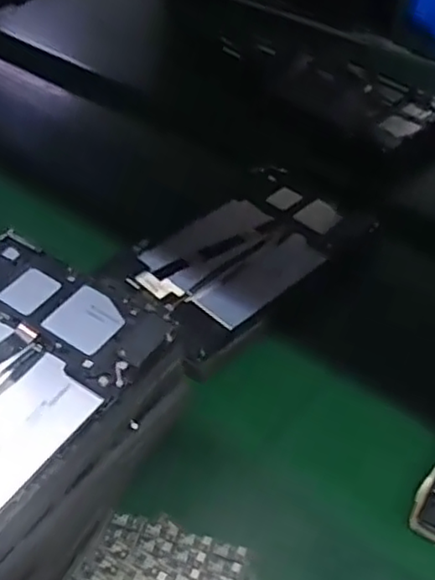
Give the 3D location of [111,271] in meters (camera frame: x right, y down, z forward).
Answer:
(-0.096, -0.016, 0.603)

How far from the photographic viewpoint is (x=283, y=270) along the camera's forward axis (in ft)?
2.012

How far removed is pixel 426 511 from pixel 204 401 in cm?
18.7

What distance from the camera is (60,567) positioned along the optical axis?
411 millimetres

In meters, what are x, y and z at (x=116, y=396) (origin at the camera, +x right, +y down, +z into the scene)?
(-0.059, 0.062, 0.377)

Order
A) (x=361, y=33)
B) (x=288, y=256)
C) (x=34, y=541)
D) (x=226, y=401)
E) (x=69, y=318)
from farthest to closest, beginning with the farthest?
1. (x=361, y=33)
2. (x=288, y=256)
3. (x=226, y=401)
4. (x=69, y=318)
5. (x=34, y=541)

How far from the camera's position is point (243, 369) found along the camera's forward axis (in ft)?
1.784

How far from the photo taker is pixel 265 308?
586 millimetres

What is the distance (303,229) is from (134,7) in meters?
0.785

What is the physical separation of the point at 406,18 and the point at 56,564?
0.841 m

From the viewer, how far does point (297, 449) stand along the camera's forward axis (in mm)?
506

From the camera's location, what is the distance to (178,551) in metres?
0.436

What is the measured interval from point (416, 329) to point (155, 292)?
0.263 meters

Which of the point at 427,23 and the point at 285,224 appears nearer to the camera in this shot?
the point at 285,224

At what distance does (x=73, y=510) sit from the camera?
0.382m

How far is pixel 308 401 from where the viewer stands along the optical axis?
1.749 ft

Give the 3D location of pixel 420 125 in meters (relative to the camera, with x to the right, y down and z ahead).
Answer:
(0.236, -0.190, 0.776)

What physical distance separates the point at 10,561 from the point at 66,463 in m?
0.061

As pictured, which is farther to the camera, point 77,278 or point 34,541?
point 77,278

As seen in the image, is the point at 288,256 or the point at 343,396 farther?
the point at 288,256

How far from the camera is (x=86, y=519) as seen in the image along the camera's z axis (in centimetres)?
41.2

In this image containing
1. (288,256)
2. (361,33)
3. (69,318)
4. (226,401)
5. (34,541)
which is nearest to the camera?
(34,541)

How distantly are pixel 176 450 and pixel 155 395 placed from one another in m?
0.115
